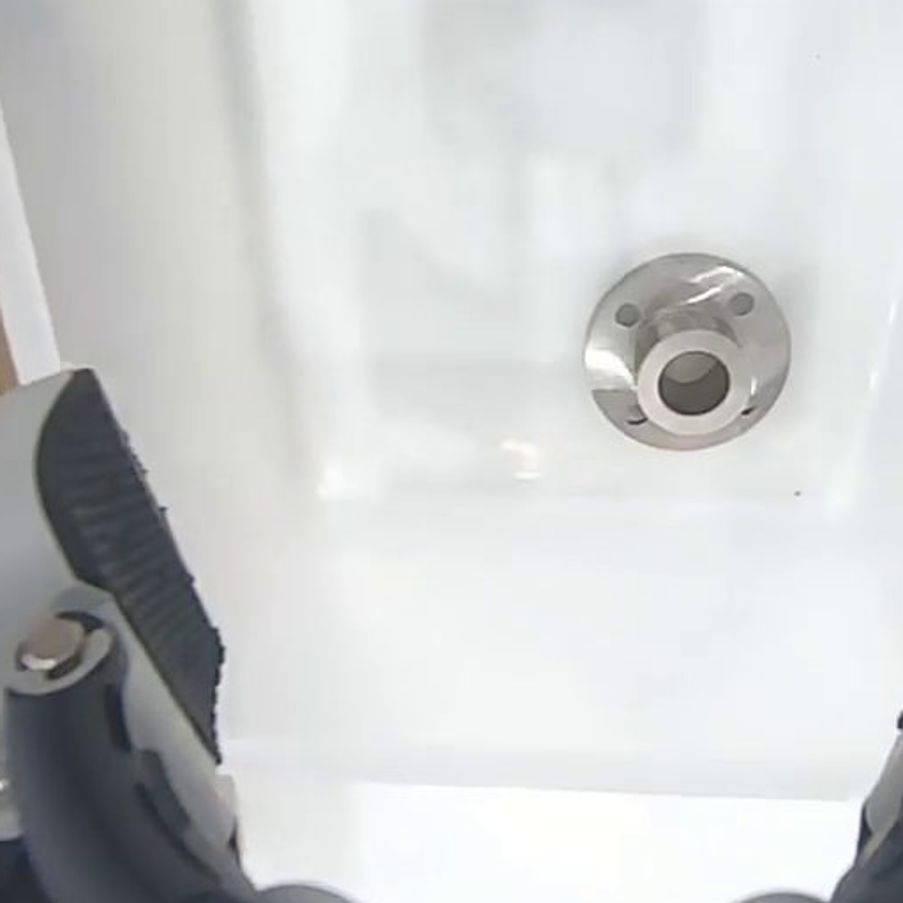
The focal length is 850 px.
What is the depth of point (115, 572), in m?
0.09
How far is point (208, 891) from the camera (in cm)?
6.5
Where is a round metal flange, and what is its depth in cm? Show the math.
Position in the image: (688, 343)
Edges: (584, 351), (789, 351)
Size in pixels = 789 − 584 = 205 px
Physical size ≈ 5.6 cm
Depth = focal length × physical size ÷ size in pixels = 850 × 5.6 ÷ 205 = 23.2 cm
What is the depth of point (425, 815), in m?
0.32
